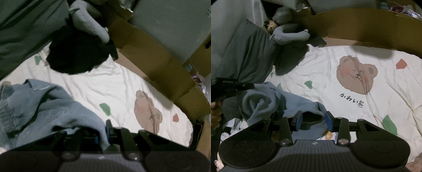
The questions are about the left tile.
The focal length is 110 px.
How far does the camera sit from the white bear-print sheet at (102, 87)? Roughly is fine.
47 cm

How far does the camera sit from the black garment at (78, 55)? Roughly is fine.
44 cm

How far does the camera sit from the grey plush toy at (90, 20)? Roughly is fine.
44 cm

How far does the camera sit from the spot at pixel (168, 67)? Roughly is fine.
59 cm

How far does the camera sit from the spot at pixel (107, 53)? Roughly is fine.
51 cm

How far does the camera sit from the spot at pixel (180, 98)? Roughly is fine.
61 cm

